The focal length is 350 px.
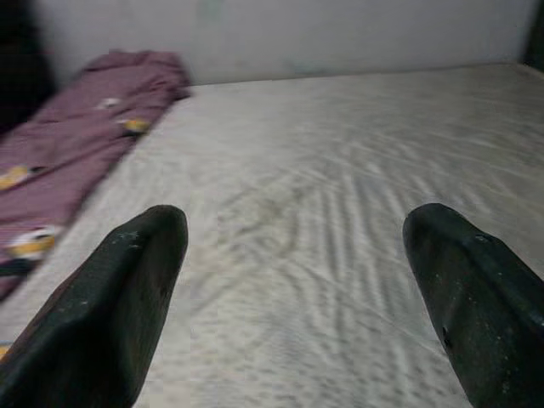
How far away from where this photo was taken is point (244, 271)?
524mm

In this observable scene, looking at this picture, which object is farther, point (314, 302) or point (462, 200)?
point (462, 200)

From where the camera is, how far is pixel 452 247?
76mm

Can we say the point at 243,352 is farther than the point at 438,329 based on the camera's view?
Yes

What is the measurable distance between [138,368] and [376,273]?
18.24 inches

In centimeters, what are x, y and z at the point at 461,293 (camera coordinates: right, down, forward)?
(4.0, 1.9, 7.3)

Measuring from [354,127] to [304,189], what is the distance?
0.317 m

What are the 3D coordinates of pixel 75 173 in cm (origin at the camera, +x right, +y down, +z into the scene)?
(-45.7, -7.3, 79.2)

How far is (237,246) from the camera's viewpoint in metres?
0.570

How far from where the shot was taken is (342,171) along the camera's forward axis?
2.408 feet

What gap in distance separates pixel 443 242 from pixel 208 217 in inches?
23.06

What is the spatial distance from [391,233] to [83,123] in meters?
0.911

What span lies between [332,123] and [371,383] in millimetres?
703

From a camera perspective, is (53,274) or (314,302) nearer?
(314,302)

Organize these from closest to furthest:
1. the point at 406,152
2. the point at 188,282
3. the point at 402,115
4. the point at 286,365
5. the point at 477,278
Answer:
the point at 477,278, the point at 286,365, the point at 188,282, the point at 406,152, the point at 402,115

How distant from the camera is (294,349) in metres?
0.412

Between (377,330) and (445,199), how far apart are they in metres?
0.323

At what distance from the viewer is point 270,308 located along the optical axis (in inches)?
18.23

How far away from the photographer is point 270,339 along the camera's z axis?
426 millimetres

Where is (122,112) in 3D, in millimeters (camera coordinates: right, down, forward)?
(-457, -281, 1043)

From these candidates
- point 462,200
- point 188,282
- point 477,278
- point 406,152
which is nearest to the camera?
point 477,278

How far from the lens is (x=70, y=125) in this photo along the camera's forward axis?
3.291ft

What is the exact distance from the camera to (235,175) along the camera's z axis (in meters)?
0.761
